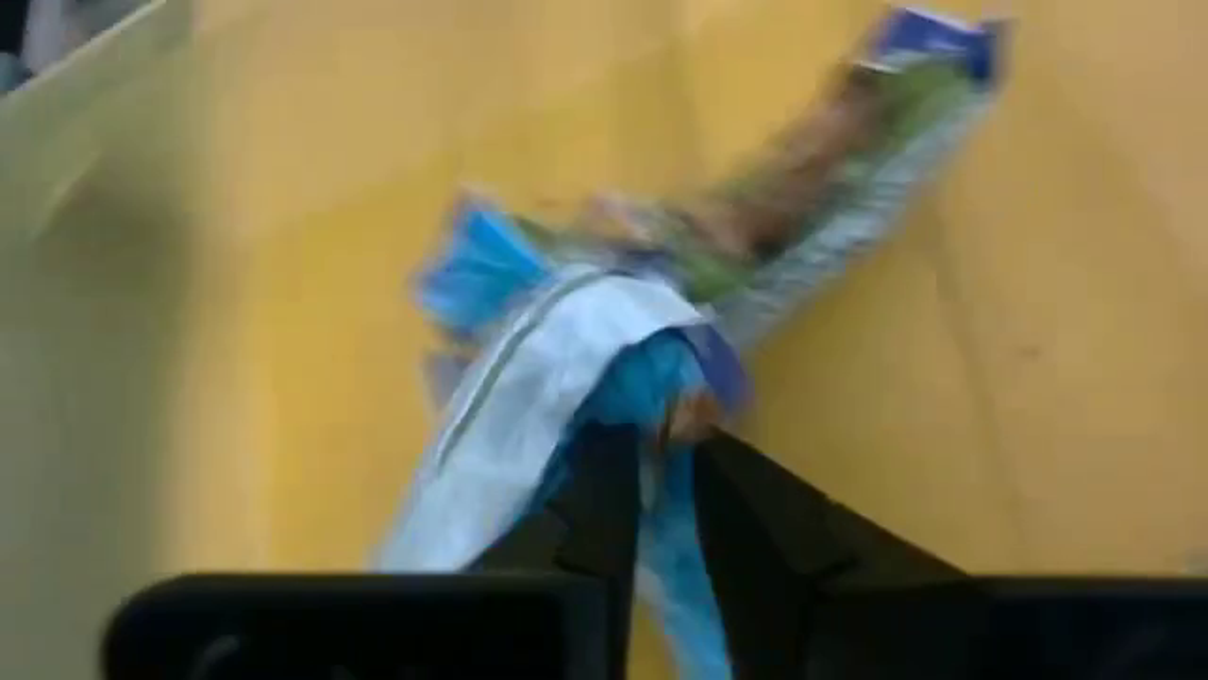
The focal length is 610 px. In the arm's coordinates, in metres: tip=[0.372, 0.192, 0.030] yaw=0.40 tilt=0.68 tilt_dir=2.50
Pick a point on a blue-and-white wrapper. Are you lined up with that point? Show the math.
Blue-and-white wrapper: pixel (567, 378)
Where the gripper would land if it went straight down: (665, 446)
Error right in the picture: about -0.012 m
Error up in the picture: about 0.010 m
Picture right, in the arm's axes = (cos(yaw), sin(yaw)) = (cos(0.40), sin(0.40)) = (0.921, 0.389)
Picture up, in the arm's axes = (-sin(yaw), cos(yaw)) = (-0.389, 0.921)
Move = error right * picture right + error up * picture up = -0.012 * (0.921, 0.389) + 0.010 * (-0.389, 0.921) = (-0.015, 0.005) m
Target = tip + move = (0.372, 0.192) + (-0.015, 0.005) = (0.357, 0.197) m
Distance to move = sqrt((-0.015)^2 + 0.005^2) = 0.016 m
Lined up (within 0.02 m)? 0.016 < 0.02, so yes
